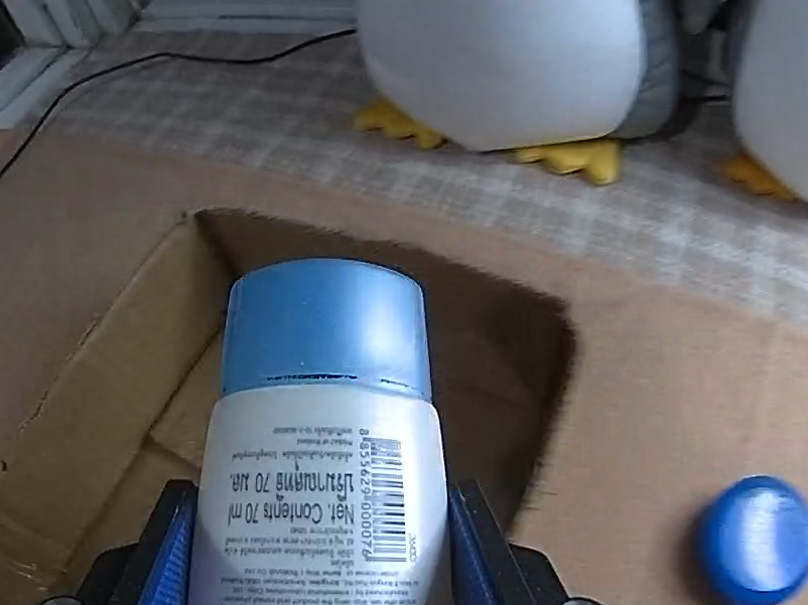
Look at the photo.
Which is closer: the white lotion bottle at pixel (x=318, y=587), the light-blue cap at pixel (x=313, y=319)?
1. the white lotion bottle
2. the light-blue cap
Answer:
1.
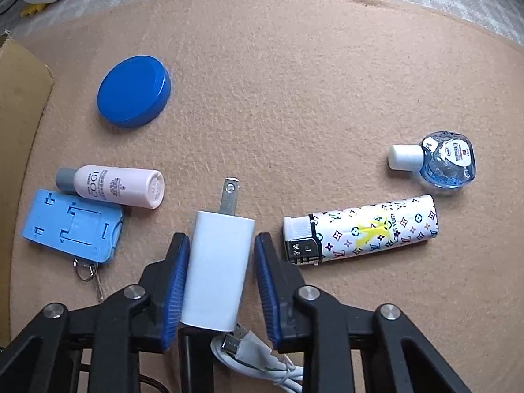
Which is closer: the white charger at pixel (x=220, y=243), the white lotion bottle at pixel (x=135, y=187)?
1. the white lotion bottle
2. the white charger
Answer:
2.
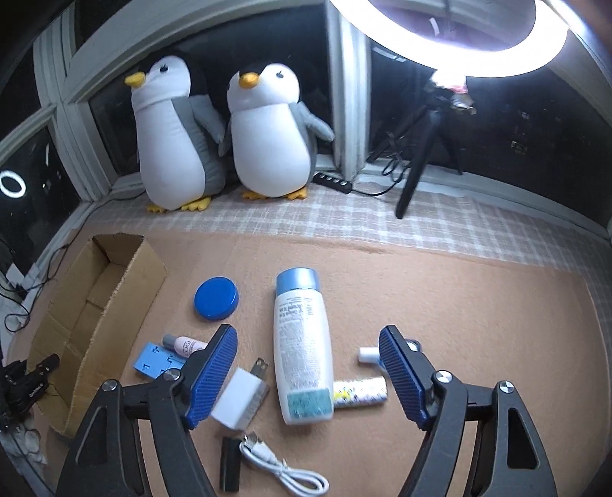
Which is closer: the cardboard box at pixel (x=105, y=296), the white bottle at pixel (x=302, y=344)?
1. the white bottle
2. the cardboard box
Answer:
1.
